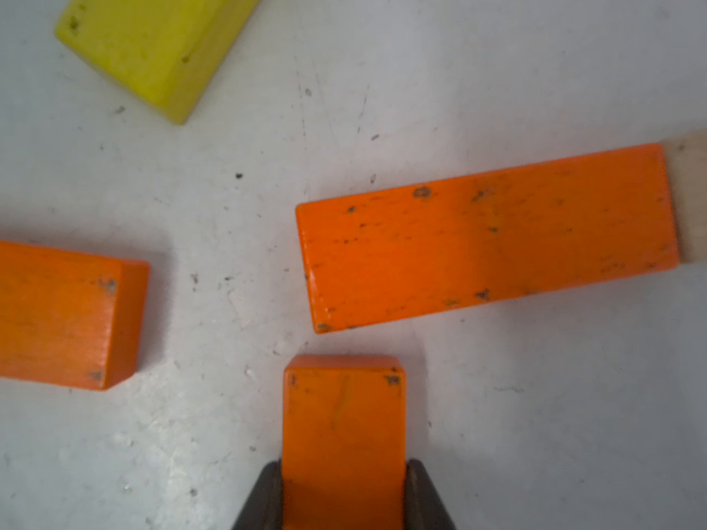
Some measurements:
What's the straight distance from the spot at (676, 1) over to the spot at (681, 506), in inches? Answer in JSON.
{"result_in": 5.0}
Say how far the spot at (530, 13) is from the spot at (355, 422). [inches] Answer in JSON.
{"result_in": 4.3}
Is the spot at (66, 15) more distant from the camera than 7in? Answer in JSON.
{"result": false}
